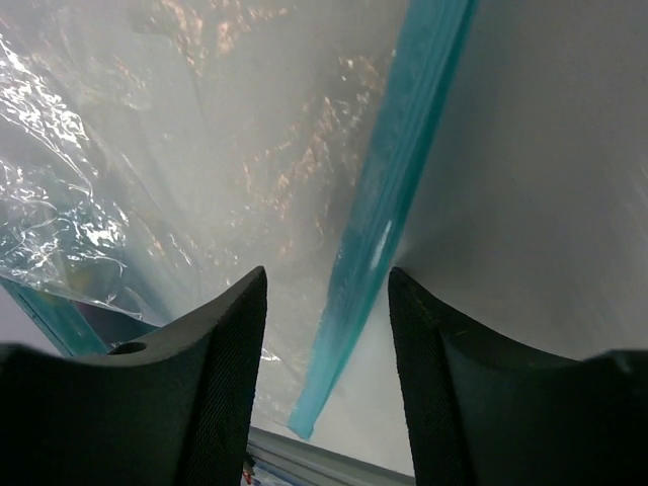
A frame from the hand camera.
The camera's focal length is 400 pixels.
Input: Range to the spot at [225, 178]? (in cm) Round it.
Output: 20 centimetres.
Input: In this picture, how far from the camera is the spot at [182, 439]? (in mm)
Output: 84 millimetres.
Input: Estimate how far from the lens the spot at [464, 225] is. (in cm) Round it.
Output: 14 centimetres.
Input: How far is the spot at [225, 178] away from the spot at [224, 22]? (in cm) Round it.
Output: 7 centimetres.
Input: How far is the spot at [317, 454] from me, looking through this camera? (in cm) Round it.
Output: 35 centimetres.
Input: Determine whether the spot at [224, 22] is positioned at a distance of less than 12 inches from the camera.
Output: Yes.
